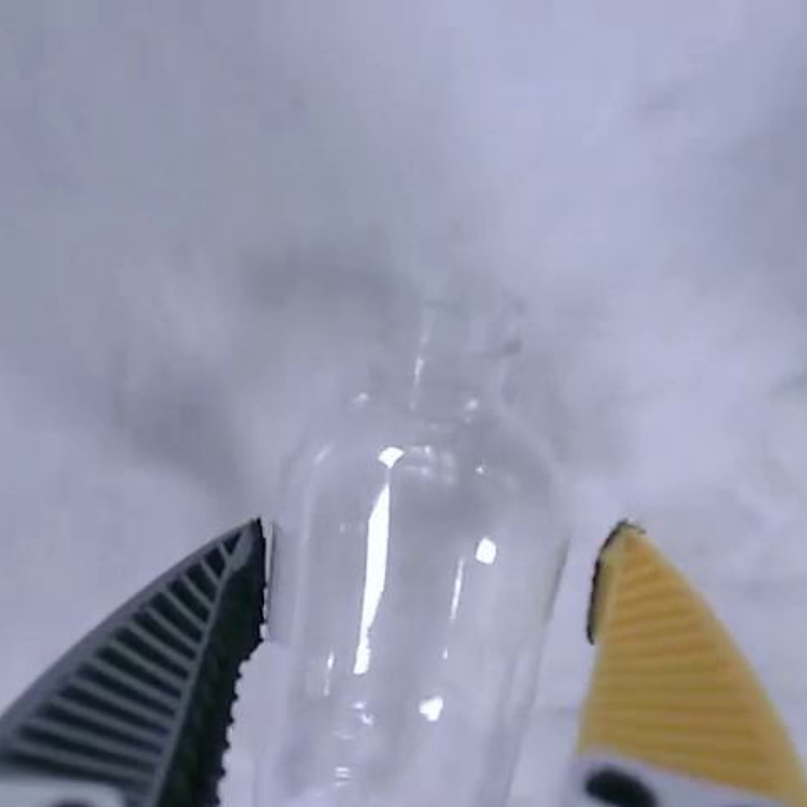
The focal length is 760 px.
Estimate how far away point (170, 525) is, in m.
0.137
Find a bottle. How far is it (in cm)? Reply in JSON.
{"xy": [419, 537], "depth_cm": 12.4}
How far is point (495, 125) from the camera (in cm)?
11.4
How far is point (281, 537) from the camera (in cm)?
13.0
